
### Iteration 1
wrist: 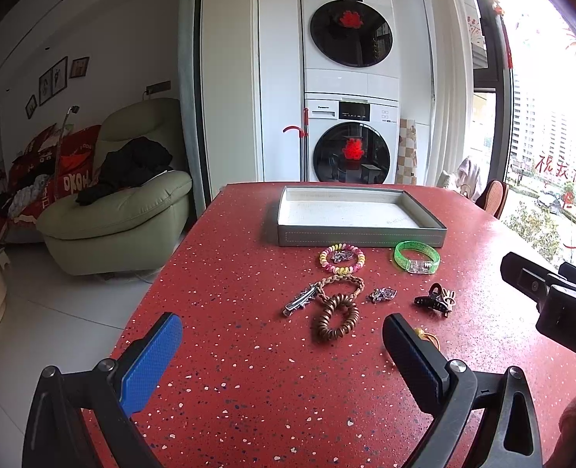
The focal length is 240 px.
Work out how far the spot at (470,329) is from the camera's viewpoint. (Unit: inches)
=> 7.9 inches
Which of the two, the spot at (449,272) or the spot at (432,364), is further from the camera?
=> the spot at (449,272)
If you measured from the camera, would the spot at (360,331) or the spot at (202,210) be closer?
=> the spot at (360,331)

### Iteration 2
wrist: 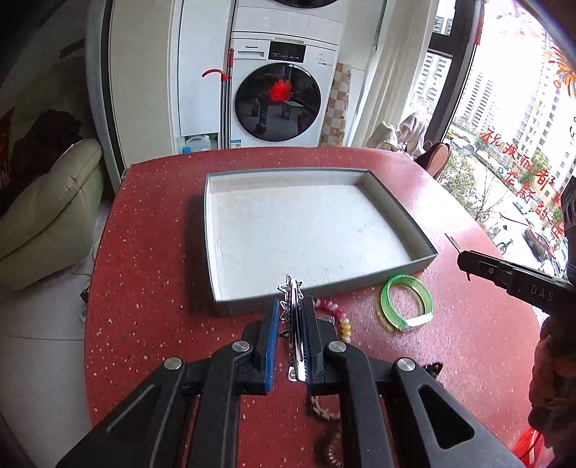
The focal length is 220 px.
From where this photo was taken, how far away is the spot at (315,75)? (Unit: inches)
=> 37.9 inches
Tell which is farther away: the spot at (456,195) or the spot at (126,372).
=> the spot at (456,195)
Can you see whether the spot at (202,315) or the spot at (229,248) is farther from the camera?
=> the spot at (229,248)

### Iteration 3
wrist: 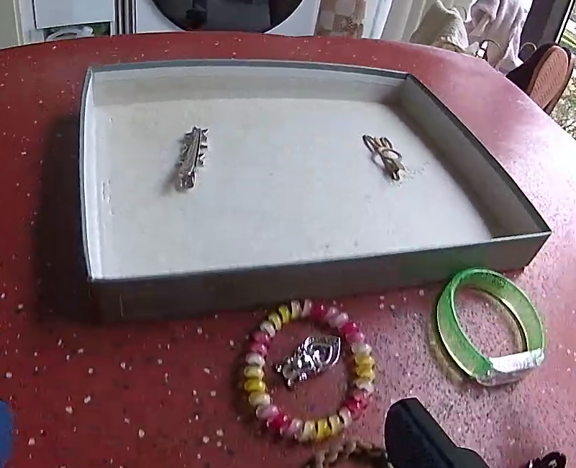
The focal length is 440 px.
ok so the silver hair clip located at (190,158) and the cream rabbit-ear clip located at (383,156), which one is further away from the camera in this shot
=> the cream rabbit-ear clip
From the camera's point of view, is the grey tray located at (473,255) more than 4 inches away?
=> yes
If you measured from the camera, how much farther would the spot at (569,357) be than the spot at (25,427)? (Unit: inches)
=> 3.8 inches

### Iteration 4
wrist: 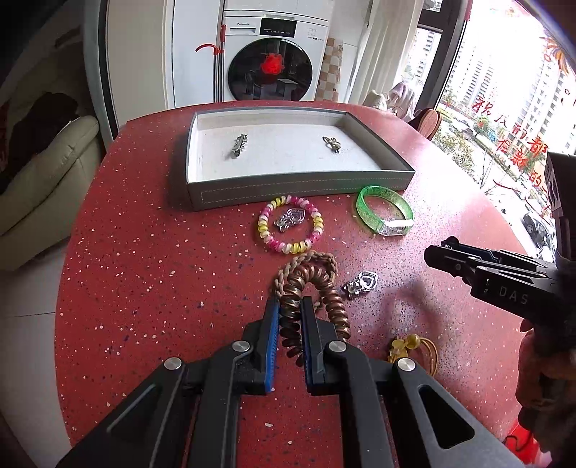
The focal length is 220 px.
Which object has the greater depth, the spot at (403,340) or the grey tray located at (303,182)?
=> the grey tray located at (303,182)
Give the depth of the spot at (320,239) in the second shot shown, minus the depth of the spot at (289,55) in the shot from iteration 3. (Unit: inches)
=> -6.6 inches
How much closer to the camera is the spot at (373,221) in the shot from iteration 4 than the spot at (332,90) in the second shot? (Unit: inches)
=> 35.0 inches
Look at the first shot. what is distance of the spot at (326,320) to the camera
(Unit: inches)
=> 8.9 inches
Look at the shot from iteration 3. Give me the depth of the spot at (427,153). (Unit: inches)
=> 14.1 inches
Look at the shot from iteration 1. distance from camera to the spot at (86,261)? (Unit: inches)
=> 36.9 inches
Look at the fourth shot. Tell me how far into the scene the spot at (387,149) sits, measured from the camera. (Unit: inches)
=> 12.0 inches
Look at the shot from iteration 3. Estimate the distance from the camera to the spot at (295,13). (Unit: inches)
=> 50.2 inches
